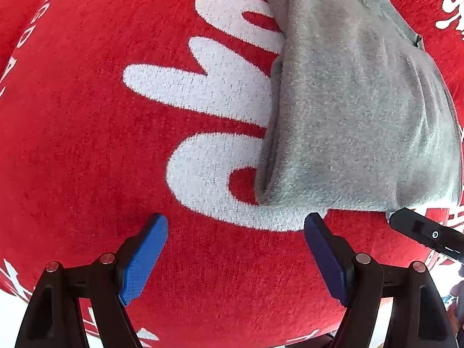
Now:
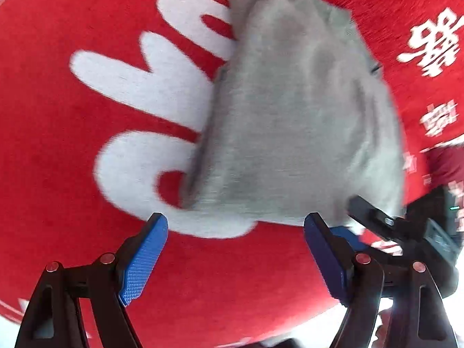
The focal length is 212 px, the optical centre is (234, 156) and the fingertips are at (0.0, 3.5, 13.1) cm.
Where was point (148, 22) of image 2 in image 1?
[192, 27]
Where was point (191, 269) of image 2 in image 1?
[265, 264]
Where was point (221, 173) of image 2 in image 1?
[292, 165]
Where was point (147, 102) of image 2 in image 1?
[208, 104]
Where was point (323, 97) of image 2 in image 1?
[375, 77]
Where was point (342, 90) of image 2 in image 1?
[391, 67]
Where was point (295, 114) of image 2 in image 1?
[353, 98]
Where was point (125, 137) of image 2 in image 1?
[191, 140]
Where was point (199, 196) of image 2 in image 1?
[275, 190]
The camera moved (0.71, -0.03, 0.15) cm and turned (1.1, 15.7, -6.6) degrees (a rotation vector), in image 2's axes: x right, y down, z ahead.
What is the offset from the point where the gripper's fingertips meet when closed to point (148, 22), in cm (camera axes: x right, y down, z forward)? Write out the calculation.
In image 1: (192, 27)
Lens distortion: too large to triangulate
Estimated depth ≈ 12.6 cm
Right of the camera ≈ -6.4 cm
Down from the camera ≈ -10.0 cm
Offset = (right, down, depth) - fingertips = (-6.4, -10.0, 12.6) - (0.0, 3.5, 13.1) = (-6.4, -13.5, -0.5) cm
Between the fingers? no
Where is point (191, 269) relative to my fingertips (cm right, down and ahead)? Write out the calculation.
In image 1: (265, 264)
Lens distortion: too large to triangulate
Estimated depth ≈ 13.2 cm
Right of the camera ≈ -3.0 cm
Down from the camera ≈ 8.0 cm
Offset = (right, down, depth) - fingertips = (-3.0, 8.0, 13.2) - (0.0, 3.5, 13.1) = (-3.0, 4.5, 0.1) cm
Between the fingers? no
